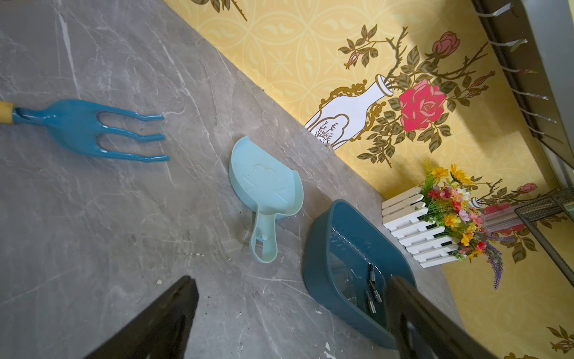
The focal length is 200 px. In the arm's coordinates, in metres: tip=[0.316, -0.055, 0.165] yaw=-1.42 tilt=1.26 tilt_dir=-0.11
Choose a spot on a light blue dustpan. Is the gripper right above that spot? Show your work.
Light blue dustpan: pixel (268, 186)
Going straight down, the gripper lands at: (181, 320)
Error right in the image ≈ 0.083 m
Error up in the image ≈ 0.188 m
Image right, in the arm's axes = (cos(yaw), sin(yaw)) = (cos(-1.42), sin(-1.42)) = (0.150, -0.989)
Image up, in the arm's axes = (-sin(yaw), cos(yaw)) = (0.989, 0.150)
Move = error right × image right + error up × image up = 0.083 × (0.150, -0.989) + 0.188 × (0.989, 0.150) = (0.198, -0.054) m
New position = tip + move = (0.316, -0.055) + (0.198, -0.054) = (0.514, -0.109) m
Distance to move = √(0.198² + (-0.054)²) = 0.205 m
Lined up (within 0.02 m)? 0.205 ≥ 0.02, so no
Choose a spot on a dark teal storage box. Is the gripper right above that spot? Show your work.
Dark teal storage box: pixel (345, 243)
Going straight down, the gripper lands at: (181, 320)
Error right in the image ≈ 0.280 m
Error up in the image ≈ 0.140 m
Image right, in the arm's axes = (cos(yaw), sin(yaw)) = (cos(-1.42), sin(-1.42)) = (0.150, -0.989)
Image up, in the arm's axes = (-sin(yaw), cos(yaw)) = (0.989, 0.150)
Move = error right × image right + error up × image up = 0.280 × (0.150, -0.989) + 0.140 × (0.989, 0.150) = (0.180, -0.256) m
New position = tip + move = (0.316, -0.055) + (0.180, -0.256) = (0.496, -0.311) m
Distance to move = √(0.180² + (-0.256)²) = 0.313 m
Lined up (within 0.02 m)? 0.313 ≥ 0.02, so no
